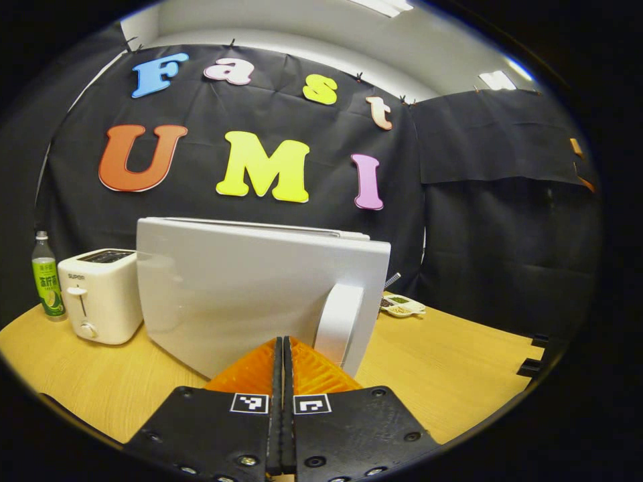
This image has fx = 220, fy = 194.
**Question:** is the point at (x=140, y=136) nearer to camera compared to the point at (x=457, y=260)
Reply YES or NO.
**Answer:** YES

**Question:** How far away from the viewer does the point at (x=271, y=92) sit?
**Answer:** 67.9 cm

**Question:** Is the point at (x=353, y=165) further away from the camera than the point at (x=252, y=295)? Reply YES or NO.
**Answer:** YES

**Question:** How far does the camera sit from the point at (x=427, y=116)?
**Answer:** 96.4 cm

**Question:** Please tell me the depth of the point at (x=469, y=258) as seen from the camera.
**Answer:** 94.8 cm

